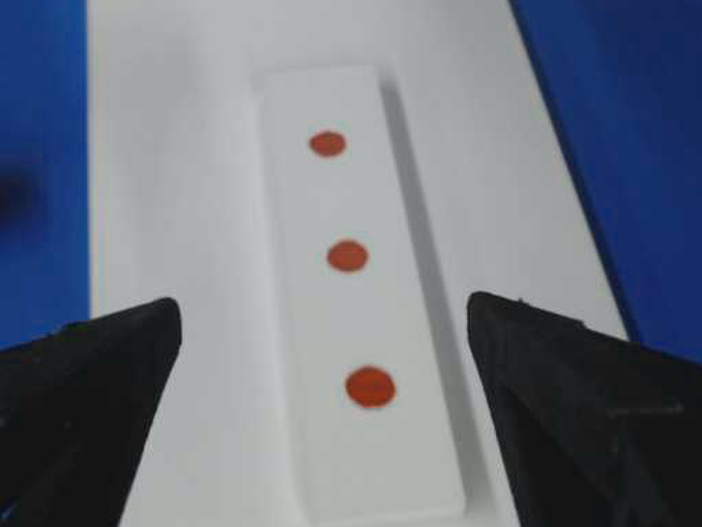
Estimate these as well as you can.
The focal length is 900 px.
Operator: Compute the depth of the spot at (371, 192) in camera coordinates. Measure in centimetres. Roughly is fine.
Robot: 40 cm
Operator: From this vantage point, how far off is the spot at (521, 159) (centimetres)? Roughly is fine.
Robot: 43 cm
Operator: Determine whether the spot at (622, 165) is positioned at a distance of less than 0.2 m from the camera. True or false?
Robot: false
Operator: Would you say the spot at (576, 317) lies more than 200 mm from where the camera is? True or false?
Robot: true
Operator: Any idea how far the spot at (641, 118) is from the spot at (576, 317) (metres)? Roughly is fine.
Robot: 0.12 m
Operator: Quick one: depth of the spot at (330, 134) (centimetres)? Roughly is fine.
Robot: 42 cm
